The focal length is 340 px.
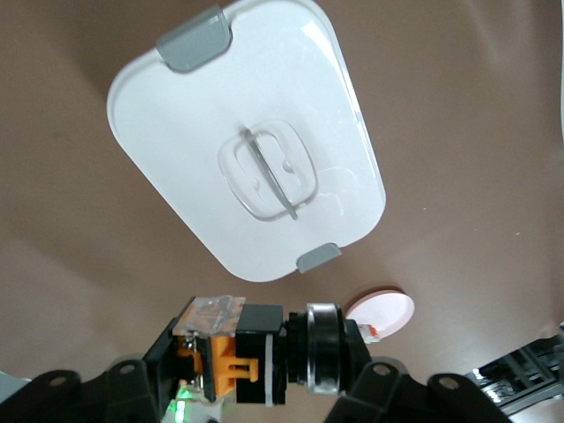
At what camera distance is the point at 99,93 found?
446mm

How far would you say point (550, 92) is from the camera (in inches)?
23.27

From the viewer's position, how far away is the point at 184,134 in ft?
1.127

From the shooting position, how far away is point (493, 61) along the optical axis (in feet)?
1.756

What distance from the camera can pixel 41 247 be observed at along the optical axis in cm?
55.9

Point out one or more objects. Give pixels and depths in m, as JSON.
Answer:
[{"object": "orange switch", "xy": [226, 362], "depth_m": 0.124}]

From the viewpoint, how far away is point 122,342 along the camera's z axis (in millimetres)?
736

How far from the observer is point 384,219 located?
27.06 inches

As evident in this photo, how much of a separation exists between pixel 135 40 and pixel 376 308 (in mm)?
742

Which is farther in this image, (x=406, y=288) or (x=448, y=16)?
(x=406, y=288)

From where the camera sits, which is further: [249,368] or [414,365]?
[414,365]

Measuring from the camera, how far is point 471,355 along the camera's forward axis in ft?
3.763

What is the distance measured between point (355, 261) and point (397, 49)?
0.422m

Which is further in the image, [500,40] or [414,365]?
[414,365]

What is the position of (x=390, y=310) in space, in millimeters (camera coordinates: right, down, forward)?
(268, 241, 862)

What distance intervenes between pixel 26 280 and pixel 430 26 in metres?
0.769

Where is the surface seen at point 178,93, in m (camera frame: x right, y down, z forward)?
(-0.100, -0.114, 0.318)

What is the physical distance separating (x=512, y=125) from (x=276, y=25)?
52.6 cm
